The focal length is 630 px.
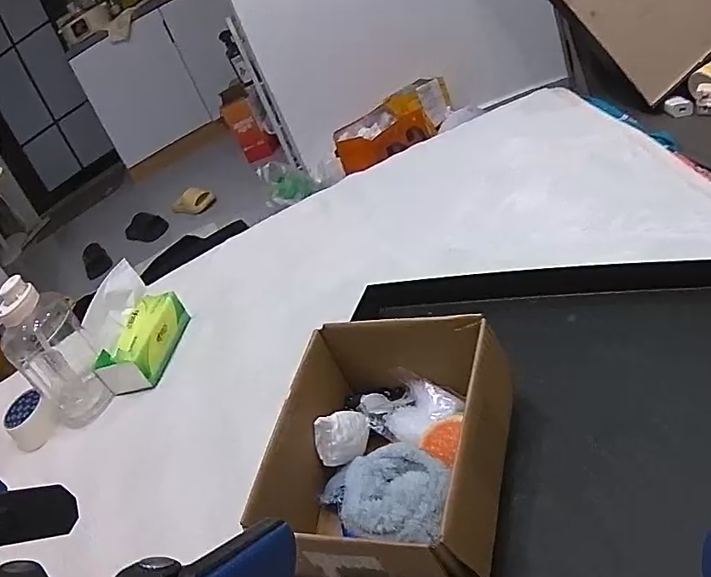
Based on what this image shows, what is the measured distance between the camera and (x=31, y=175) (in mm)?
3429

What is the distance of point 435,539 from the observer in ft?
1.297

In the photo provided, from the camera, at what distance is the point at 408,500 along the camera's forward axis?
0.404 m

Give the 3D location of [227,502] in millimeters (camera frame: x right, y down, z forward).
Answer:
(-134, 208, 604)

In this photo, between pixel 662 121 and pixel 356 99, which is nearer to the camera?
pixel 662 121

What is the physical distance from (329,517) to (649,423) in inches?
11.04

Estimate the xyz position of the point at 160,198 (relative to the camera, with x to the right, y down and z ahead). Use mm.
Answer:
(-872, -406, 2713)

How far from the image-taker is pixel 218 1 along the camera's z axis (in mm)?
2736

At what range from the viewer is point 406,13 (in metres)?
1.792

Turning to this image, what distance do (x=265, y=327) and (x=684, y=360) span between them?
50.8 centimetres

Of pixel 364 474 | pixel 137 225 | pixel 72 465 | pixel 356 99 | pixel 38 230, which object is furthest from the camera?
pixel 38 230

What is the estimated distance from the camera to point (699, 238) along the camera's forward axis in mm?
607

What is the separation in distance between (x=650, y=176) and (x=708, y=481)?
0.439 meters

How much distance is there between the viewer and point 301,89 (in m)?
1.858

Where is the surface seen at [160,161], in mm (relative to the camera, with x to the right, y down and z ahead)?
(-994, -646, 3055)

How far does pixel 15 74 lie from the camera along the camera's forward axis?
3.102 metres

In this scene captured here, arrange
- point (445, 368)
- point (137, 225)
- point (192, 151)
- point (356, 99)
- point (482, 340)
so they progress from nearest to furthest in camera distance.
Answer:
point (482, 340), point (445, 368), point (356, 99), point (137, 225), point (192, 151)

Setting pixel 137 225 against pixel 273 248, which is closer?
pixel 273 248

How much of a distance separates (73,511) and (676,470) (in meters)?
0.417

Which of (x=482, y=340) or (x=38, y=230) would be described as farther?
(x=38, y=230)

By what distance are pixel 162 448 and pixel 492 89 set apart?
64.53 inches

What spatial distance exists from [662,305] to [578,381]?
0.390 ft

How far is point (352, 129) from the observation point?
1706mm
